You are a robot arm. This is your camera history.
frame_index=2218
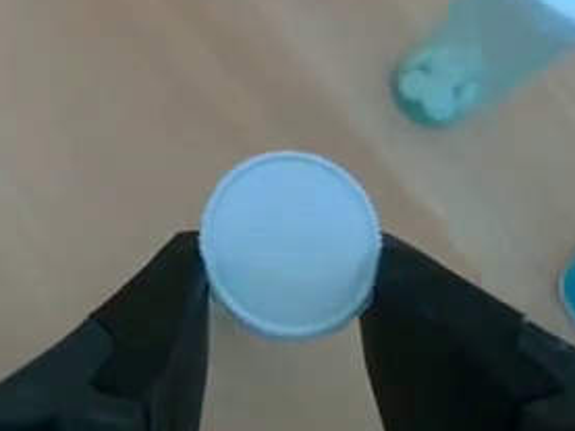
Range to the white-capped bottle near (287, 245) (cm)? 9.7
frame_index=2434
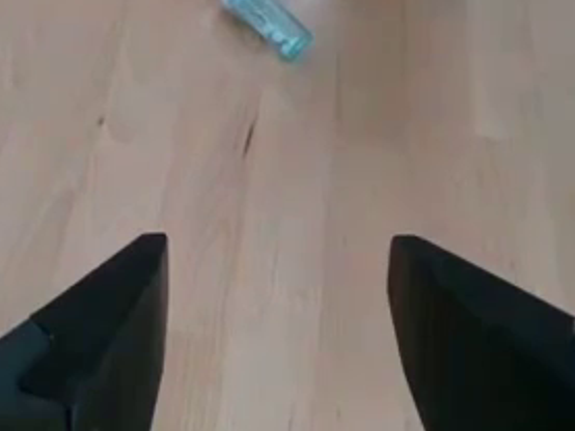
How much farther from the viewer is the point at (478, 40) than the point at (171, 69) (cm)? 7.3
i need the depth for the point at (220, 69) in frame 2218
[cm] 17.3
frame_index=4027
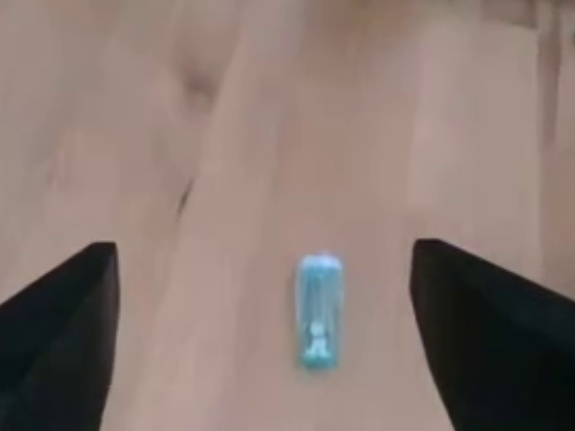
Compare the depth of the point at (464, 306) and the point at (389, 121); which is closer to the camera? point at (464, 306)
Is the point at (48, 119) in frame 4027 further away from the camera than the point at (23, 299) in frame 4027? Yes
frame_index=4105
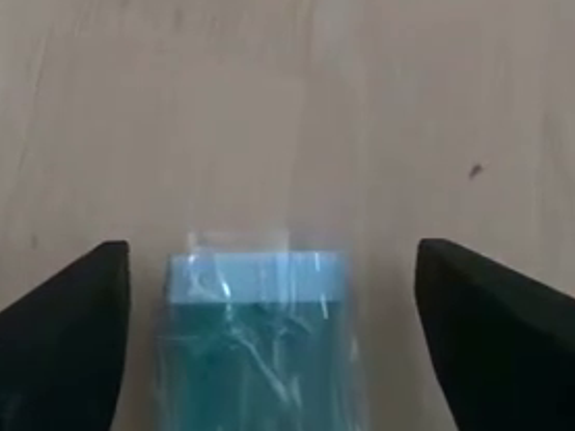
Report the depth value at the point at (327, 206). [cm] 12.4
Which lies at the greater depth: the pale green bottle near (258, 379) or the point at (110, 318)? pale green bottle near (258, 379)
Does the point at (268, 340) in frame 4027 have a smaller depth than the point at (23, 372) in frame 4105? No
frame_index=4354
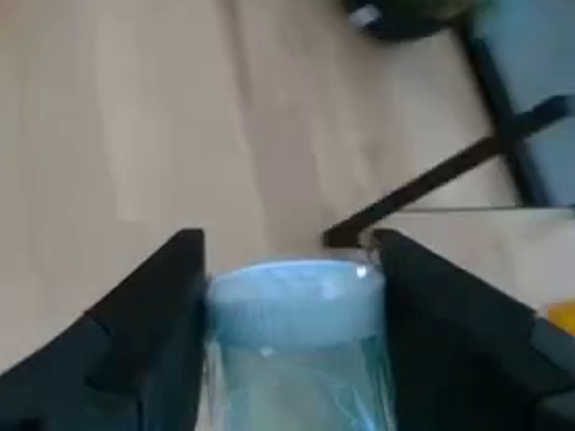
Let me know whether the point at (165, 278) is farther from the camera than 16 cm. No
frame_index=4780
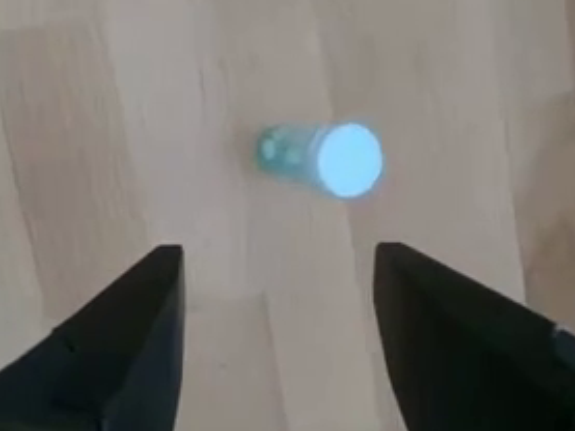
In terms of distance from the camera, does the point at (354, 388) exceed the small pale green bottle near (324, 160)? Yes
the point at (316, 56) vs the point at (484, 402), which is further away point at (316, 56)
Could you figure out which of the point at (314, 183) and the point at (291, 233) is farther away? point at (291, 233)
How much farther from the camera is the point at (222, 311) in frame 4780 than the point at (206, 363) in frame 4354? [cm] 20.1
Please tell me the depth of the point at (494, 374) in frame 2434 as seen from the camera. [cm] 7.9
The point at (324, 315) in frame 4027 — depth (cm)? 42.0
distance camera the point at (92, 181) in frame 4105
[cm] 11.6
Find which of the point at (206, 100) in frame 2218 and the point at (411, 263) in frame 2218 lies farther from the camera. point at (206, 100) in frame 2218
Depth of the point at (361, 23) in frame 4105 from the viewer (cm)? 13.3
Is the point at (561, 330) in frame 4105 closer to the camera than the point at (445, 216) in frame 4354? Yes
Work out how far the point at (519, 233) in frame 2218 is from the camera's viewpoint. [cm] 18.4
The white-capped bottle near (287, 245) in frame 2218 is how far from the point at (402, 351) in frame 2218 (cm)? 2.1
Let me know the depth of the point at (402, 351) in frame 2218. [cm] 8.9
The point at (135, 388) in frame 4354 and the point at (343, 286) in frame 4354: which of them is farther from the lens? point at (343, 286) in frame 4354
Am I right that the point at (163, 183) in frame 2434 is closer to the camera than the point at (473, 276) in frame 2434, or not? No
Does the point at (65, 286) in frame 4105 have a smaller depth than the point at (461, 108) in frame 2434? Yes
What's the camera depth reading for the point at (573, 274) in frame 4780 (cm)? 38.1
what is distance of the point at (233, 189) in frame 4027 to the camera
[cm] 45.1
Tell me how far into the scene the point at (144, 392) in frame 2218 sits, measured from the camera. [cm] 6.1
